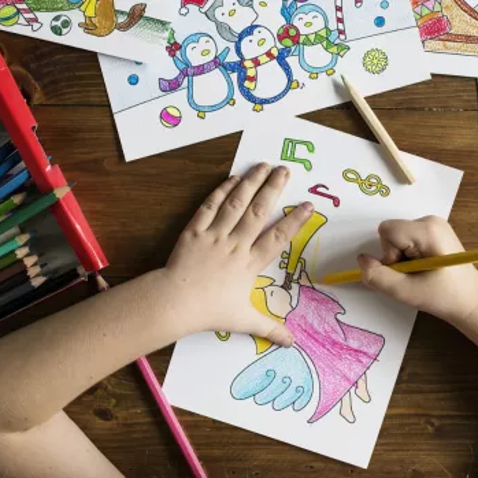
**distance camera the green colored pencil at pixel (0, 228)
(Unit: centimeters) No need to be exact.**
66 cm

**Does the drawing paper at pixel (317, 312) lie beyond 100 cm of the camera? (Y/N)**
N

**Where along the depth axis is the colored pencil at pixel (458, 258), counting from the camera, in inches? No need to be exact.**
25 in

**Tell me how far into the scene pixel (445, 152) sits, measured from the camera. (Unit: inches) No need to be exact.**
28 in

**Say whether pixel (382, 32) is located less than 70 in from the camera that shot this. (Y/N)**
Y

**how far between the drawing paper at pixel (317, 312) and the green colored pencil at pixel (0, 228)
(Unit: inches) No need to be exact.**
9 in

